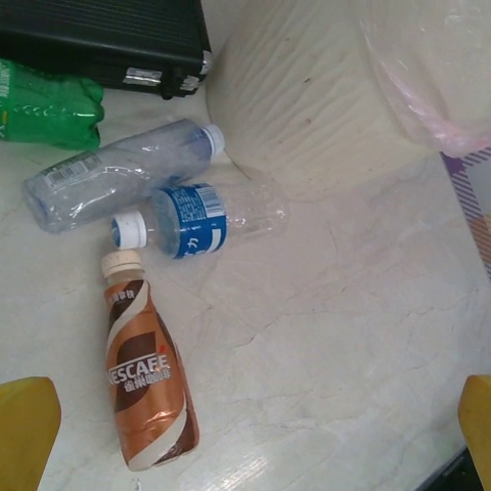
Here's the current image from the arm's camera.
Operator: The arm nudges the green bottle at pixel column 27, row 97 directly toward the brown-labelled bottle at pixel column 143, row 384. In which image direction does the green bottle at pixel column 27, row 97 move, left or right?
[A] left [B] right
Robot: B
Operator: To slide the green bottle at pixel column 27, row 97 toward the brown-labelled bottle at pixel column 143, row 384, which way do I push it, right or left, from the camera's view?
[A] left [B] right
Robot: B
